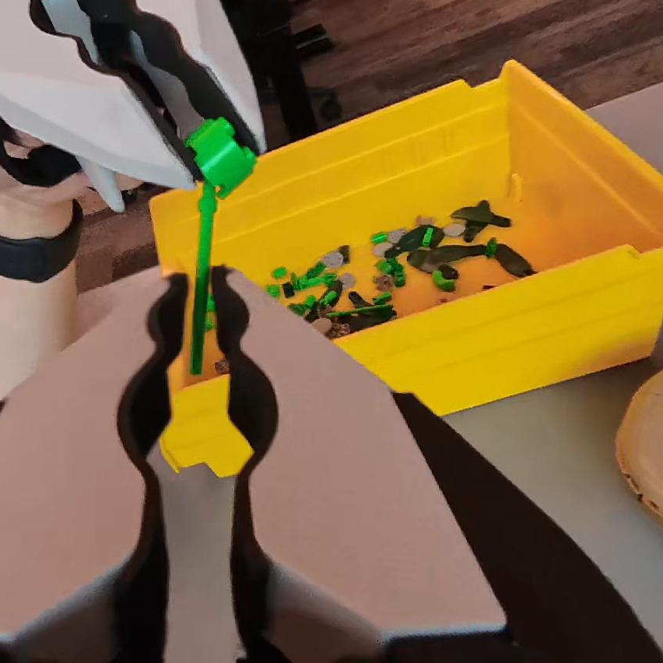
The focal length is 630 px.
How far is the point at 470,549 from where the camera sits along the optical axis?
0.08 meters

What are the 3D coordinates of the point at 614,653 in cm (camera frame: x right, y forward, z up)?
(2.6, 6.9, -3.2)

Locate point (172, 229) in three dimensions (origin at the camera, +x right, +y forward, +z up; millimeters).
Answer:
(-134, 485, 81)

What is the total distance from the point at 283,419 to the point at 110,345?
34 mm

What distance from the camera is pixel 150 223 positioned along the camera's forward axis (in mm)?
2031

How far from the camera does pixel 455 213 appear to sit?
1.716 ft

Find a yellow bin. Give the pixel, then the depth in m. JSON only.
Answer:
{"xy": [511, 338], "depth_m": 0.355}

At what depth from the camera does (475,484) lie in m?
0.09

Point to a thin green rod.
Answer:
(200,282)

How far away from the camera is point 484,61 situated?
2.21 meters

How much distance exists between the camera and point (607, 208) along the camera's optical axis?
0.40 m

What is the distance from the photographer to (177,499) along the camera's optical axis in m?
0.40

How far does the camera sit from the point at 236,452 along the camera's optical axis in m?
0.38
